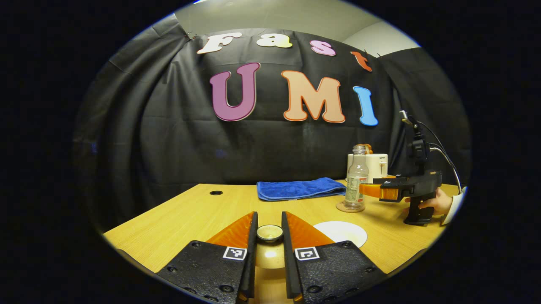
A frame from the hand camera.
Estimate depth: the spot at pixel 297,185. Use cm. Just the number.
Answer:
50.5
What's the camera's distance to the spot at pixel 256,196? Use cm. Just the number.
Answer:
47.2
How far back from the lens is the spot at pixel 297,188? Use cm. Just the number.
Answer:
47.6
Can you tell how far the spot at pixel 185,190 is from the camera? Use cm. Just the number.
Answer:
56.6
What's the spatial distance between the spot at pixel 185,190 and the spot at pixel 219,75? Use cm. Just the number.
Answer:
68.2
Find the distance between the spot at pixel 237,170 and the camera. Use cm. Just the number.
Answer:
61.7
